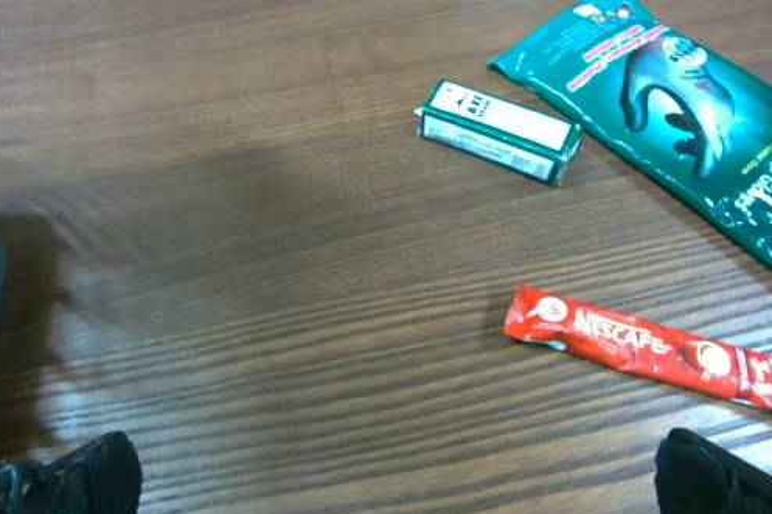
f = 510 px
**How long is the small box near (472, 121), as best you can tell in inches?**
~4 in

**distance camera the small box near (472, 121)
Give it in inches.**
~12 in

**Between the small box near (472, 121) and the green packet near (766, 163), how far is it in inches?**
~7 in

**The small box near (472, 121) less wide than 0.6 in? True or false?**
false

